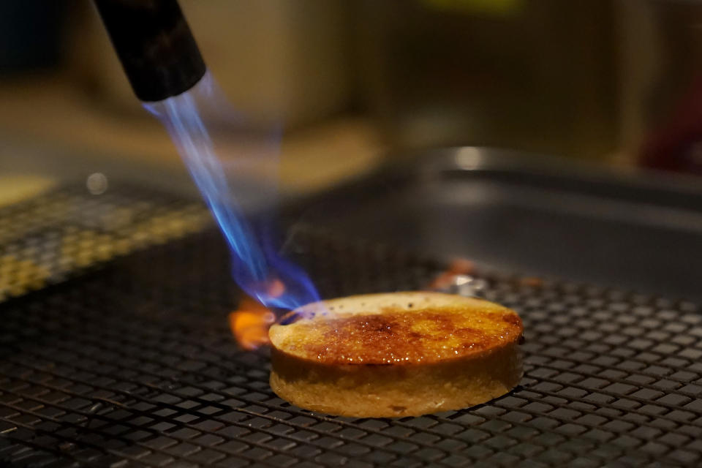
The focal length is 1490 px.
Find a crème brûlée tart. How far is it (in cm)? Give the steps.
Location: (395, 353)
Edges: (273, 360), (518, 349)
Span in pixels = sqrt((518 - 273)^2 + (360 - 349)^2) = 245 px
Real span: about 7.3 cm
Distance from the camera = focal length * real span / span in pixels = 1490 * 7.3 / 245 = 44.4 cm
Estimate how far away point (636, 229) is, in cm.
59.0
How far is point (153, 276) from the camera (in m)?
0.565
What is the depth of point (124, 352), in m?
0.495
